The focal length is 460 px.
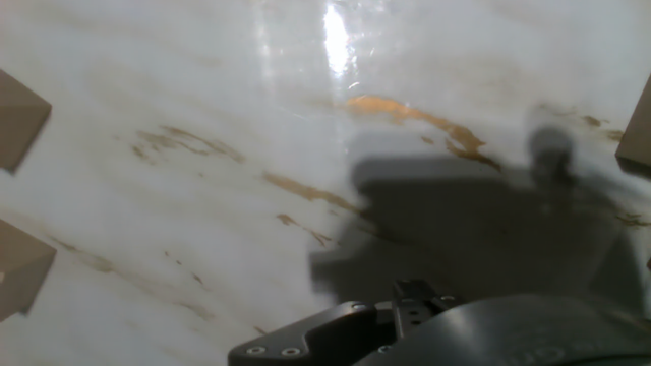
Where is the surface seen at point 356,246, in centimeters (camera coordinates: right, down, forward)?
(1.7, 4.2, 31.6)

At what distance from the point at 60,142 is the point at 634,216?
38.5cm

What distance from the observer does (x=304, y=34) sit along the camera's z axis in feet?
0.960

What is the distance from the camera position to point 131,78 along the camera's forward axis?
302 millimetres

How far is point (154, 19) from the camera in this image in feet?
0.968

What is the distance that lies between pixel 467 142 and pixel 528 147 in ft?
0.128

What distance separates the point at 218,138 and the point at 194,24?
0.073 m

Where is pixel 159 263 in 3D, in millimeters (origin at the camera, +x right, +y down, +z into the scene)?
(-121, 55, 324)

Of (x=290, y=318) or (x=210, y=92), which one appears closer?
(x=210, y=92)

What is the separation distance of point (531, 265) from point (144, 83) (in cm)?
28.5

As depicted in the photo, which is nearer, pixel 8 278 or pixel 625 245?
pixel 8 278

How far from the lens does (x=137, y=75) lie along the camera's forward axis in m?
0.302

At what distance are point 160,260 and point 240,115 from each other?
0.385 feet

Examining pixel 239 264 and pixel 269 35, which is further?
pixel 239 264

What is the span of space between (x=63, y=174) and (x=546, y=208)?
0.326 metres

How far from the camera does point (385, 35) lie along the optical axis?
0.290 metres

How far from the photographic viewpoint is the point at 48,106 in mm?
305

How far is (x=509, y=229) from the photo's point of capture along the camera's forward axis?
309 millimetres

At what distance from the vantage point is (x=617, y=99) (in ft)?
0.955

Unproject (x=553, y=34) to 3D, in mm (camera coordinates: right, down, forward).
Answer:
(137, -93, 286)

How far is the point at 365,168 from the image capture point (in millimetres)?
306
